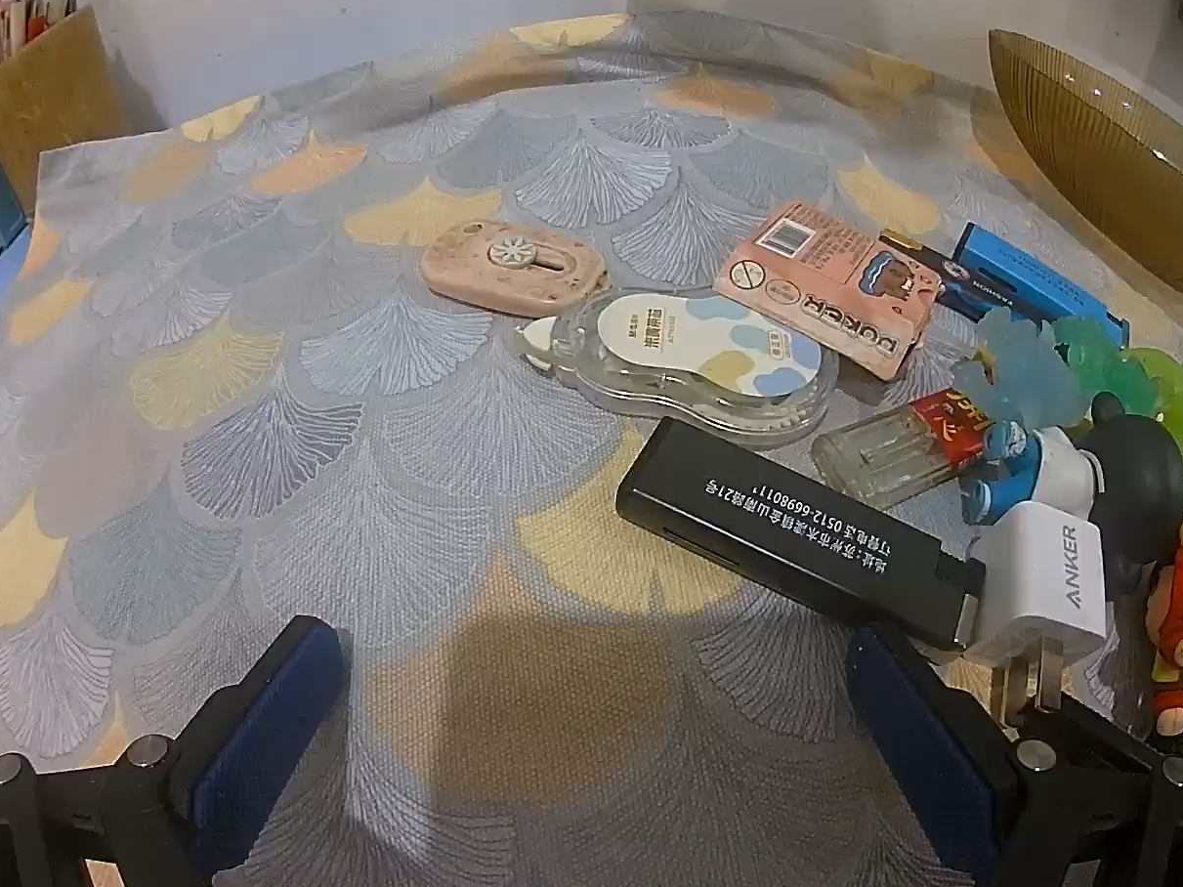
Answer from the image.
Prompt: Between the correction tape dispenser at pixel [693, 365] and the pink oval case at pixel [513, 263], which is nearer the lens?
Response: The correction tape dispenser

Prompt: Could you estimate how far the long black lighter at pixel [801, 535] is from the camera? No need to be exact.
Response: 11 cm

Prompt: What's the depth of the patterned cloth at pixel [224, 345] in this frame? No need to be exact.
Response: 16 cm

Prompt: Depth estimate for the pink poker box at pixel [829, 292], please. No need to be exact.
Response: 15 cm

